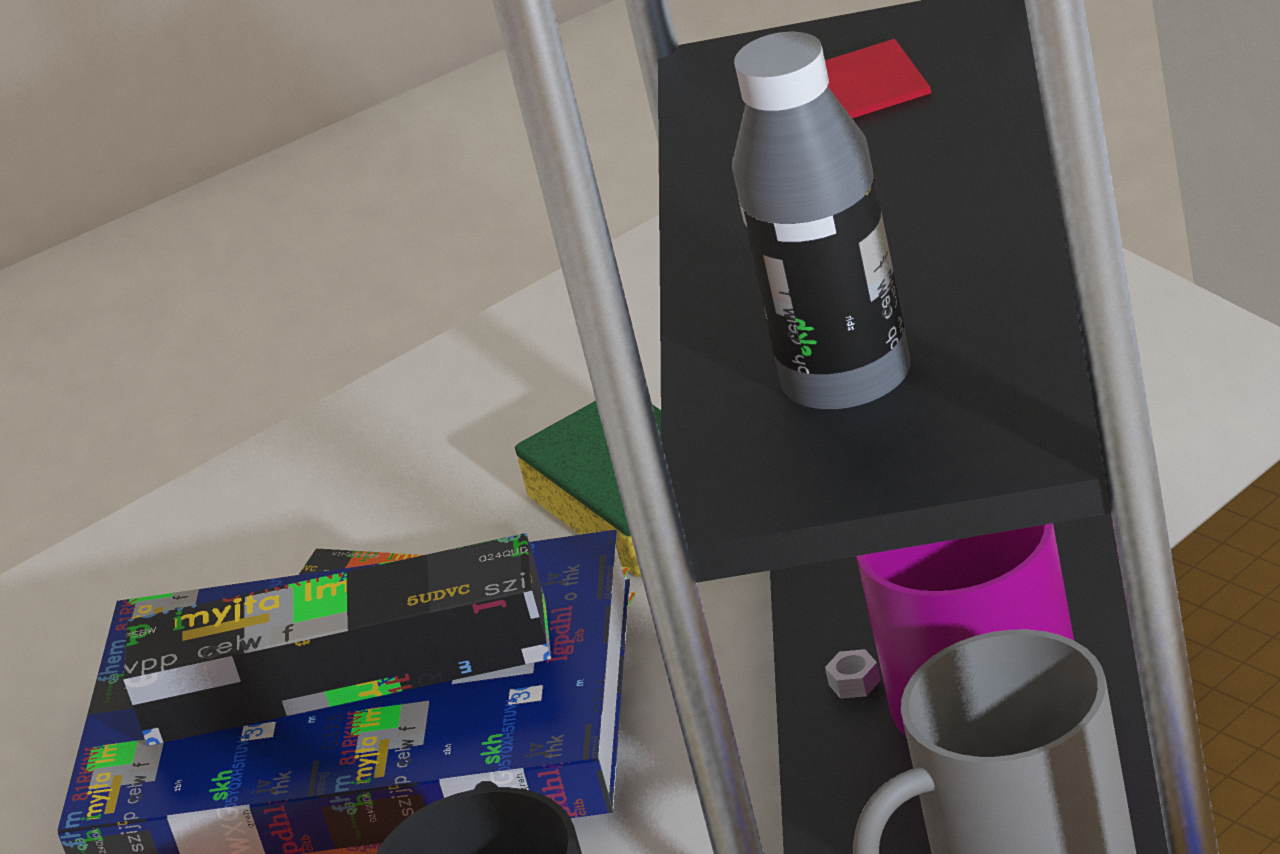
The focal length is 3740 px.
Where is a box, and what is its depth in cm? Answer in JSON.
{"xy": [336, 639], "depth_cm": 157.8}
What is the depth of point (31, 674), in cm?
174.1
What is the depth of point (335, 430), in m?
1.858
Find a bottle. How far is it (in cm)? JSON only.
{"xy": [815, 230], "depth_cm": 127.1}
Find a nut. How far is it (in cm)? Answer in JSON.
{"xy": [852, 673], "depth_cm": 158.8}
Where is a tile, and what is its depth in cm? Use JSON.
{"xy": [874, 78], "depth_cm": 149.2}
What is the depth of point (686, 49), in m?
1.551
